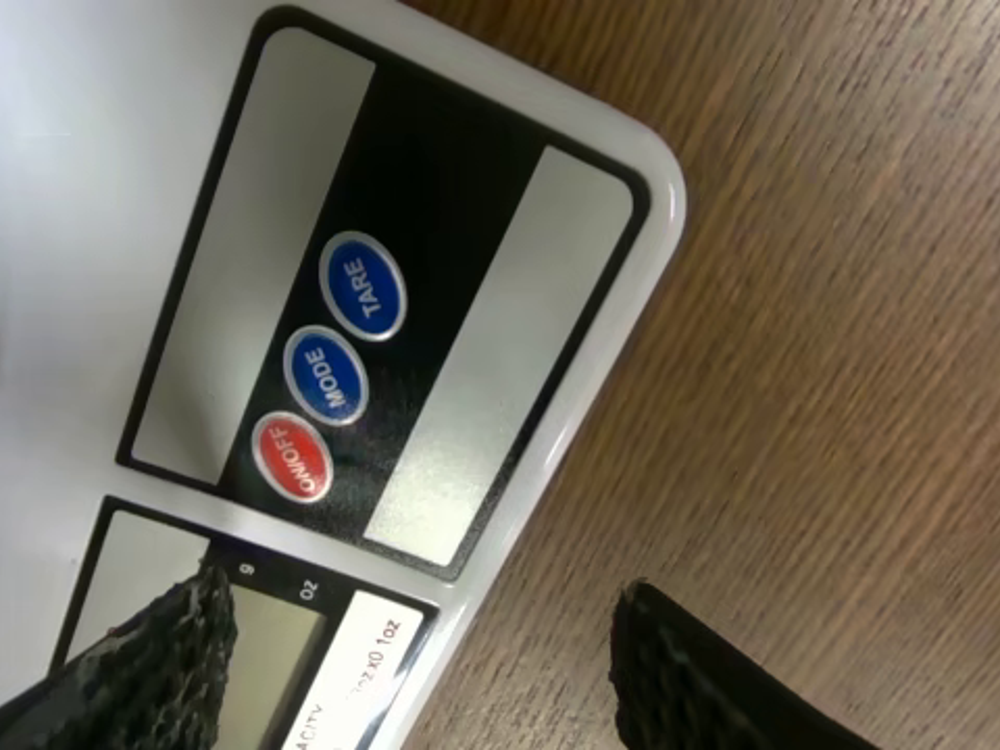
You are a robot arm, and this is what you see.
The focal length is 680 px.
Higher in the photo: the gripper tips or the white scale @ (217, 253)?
the white scale @ (217, 253)
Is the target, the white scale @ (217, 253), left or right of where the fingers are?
left
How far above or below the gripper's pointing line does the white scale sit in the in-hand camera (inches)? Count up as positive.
1.8
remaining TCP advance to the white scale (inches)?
0.7
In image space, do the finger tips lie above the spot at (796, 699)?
yes
